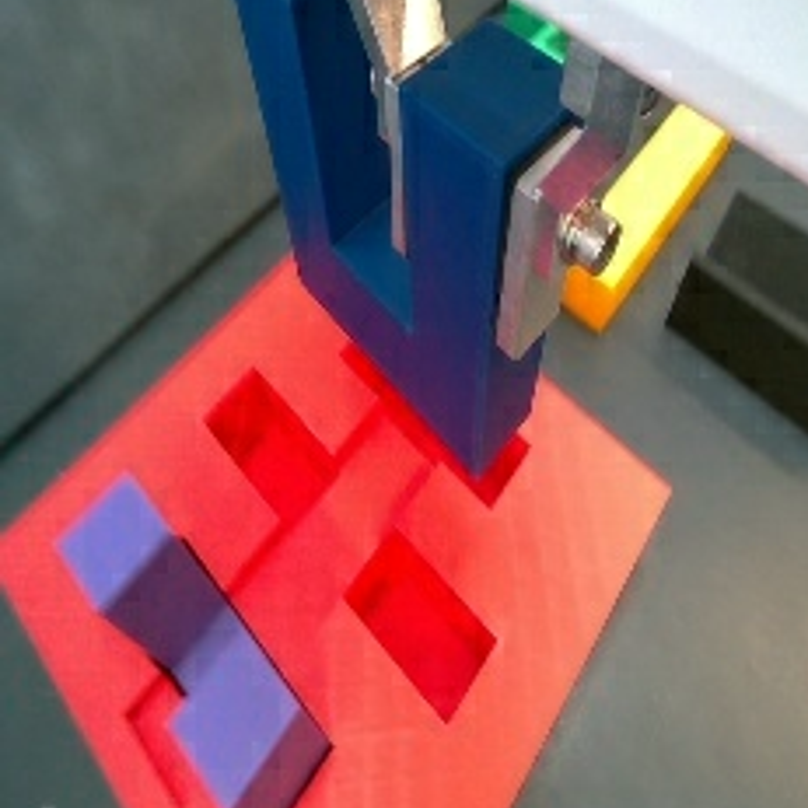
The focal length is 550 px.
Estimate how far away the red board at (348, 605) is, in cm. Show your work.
True span: about 24.1 cm
Edge pixels: (78, 466), (557, 713)
Span in the image = sqrt((557 - 78)^2 + (713 - 466)^2) = 539 px
Depth = focal length * true span / span in the image = 550 * 24.1 / 539 = 24.6 cm
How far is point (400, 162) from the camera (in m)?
0.14
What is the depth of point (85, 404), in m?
0.35
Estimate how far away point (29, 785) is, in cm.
25.9
